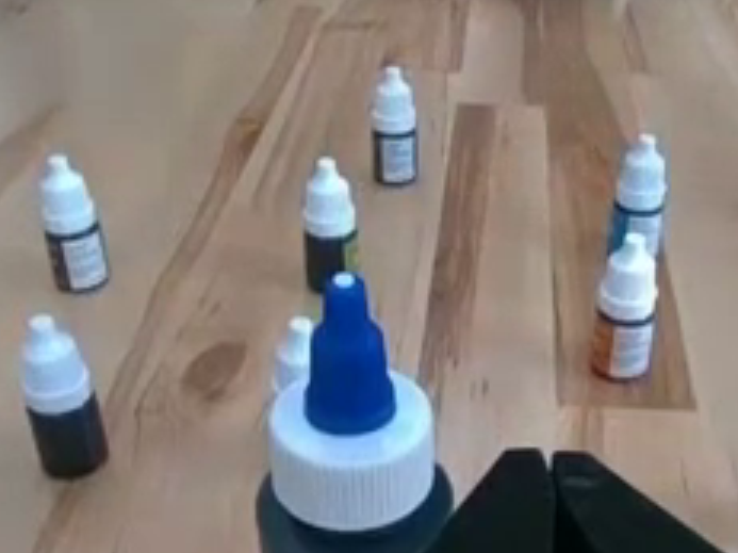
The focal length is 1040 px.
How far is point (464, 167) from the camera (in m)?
0.459
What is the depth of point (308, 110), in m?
0.508
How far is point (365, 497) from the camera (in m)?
0.167
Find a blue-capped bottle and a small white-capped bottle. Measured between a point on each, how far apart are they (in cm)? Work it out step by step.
Blue-capped bottle: pixel (359, 497), depth ≈ 16.7 cm
Small white-capped bottle: pixel (621, 340), depth ≈ 32.5 cm
Difference in the image plane ≈ 7.0 cm
Depth difference = 32.5 - 16.7 = 15.8 cm
Total distance = sqrt(difference in the image plane^2 + depth difference^2) = sqrt(7.0^2 + 15.8^2) = 17.3 cm
